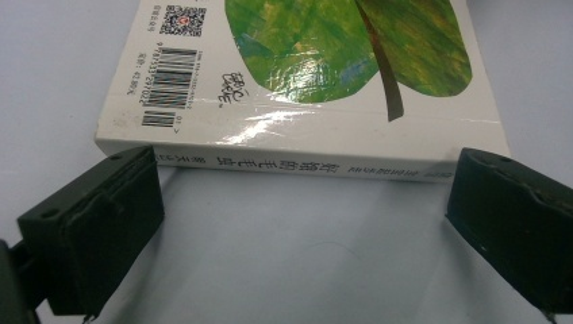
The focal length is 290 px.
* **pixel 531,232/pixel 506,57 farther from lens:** pixel 506,57
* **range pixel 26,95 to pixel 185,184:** 7.2cm
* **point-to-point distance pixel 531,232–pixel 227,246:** 7.7cm
